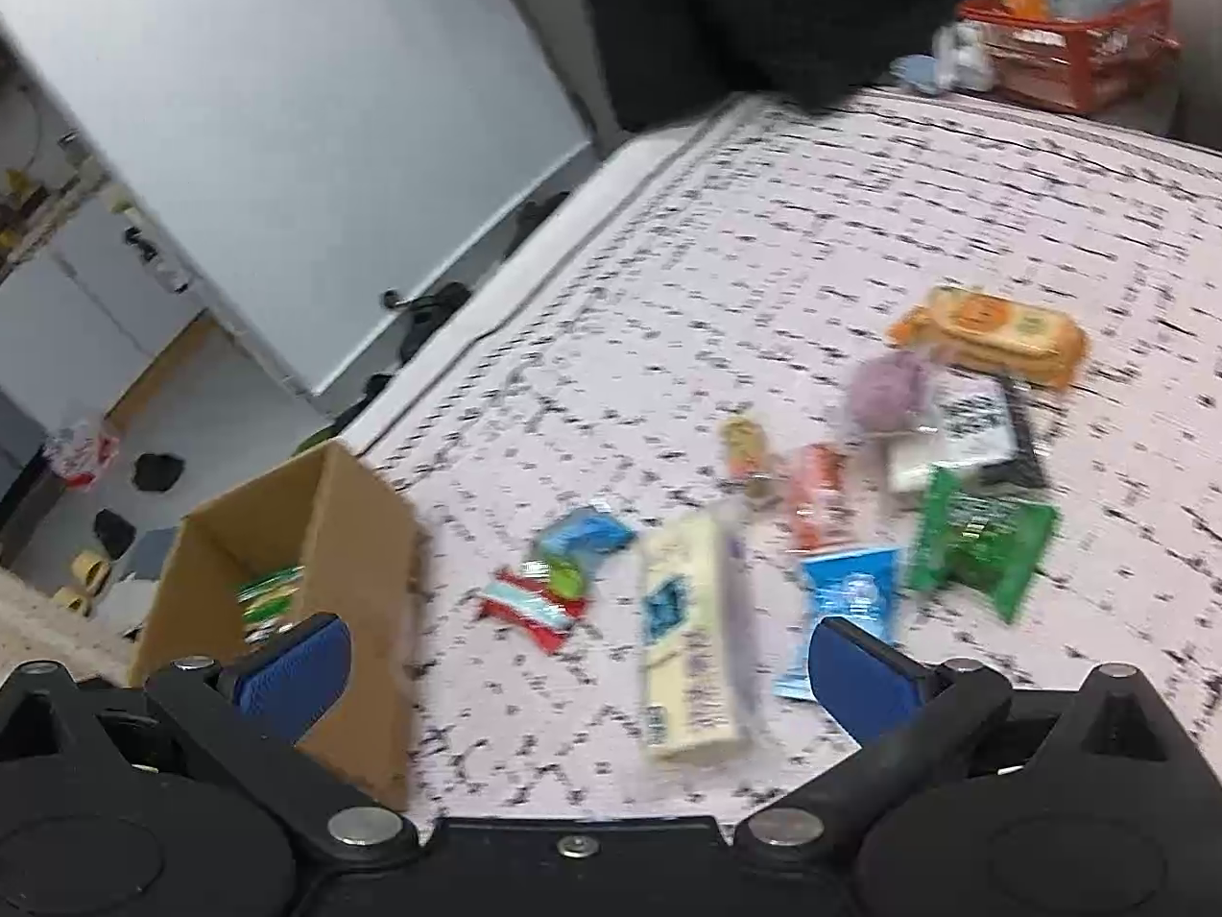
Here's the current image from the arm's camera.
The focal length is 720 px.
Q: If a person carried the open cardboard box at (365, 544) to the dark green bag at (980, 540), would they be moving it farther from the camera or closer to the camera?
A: Closer.
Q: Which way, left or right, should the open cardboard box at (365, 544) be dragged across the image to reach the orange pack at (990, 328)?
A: Right.
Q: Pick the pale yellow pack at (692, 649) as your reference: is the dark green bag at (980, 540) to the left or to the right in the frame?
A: Right.
